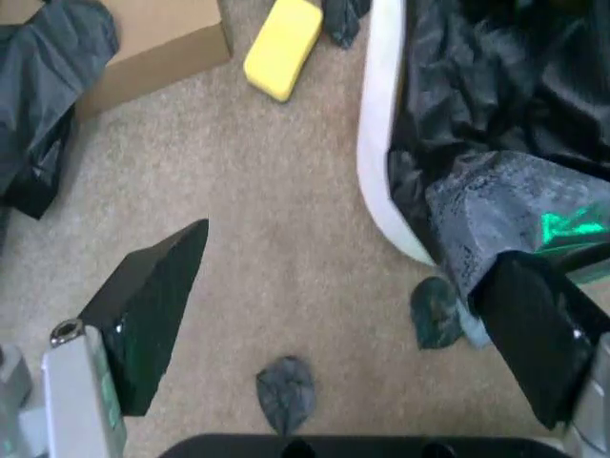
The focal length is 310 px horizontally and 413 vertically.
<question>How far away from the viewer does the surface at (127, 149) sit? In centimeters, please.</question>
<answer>42.5</answer>
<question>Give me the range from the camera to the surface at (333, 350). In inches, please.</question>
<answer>14.3</answer>
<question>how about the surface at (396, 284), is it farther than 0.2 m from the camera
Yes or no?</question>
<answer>yes</answer>
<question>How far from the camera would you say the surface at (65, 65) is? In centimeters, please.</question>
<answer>37.0</answer>
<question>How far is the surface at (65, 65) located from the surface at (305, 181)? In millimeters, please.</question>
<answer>311</answer>
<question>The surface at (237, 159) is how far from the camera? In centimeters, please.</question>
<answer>41.8</answer>
